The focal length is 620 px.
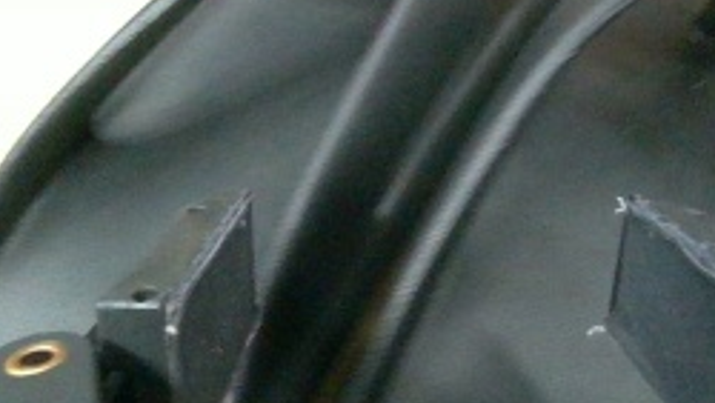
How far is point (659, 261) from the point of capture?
0.288 feet

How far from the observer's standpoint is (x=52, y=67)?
24.1 centimetres

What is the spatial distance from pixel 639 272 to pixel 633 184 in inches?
2.99

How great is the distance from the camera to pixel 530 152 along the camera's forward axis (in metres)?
0.166

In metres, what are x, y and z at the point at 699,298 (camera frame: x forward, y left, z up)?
(0.078, -0.044, -0.012)

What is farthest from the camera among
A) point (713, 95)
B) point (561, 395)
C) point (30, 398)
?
point (713, 95)

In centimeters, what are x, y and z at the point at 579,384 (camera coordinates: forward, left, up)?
(12.8, -4.6, -3.8)

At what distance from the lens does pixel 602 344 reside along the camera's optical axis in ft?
0.439

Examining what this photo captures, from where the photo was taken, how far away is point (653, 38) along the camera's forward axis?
18.1cm

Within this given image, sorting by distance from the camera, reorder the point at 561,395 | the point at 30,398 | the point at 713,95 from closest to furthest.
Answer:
the point at 30,398
the point at 561,395
the point at 713,95

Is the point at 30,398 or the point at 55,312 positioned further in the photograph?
the point at 55,312

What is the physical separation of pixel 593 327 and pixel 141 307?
0.104 m

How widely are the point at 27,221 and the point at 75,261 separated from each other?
0.94 inches

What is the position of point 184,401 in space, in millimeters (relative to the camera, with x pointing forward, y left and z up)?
(71, 20, -23)

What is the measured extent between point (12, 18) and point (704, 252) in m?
0.276

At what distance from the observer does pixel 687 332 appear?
81mm

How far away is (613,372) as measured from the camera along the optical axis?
0.129 metres

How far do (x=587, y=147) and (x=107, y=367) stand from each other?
0.448 ft

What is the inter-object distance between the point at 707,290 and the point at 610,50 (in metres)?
0.120

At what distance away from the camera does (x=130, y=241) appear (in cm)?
17.4

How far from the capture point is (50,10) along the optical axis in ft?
0.862

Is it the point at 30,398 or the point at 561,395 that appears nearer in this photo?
the point at 30,398
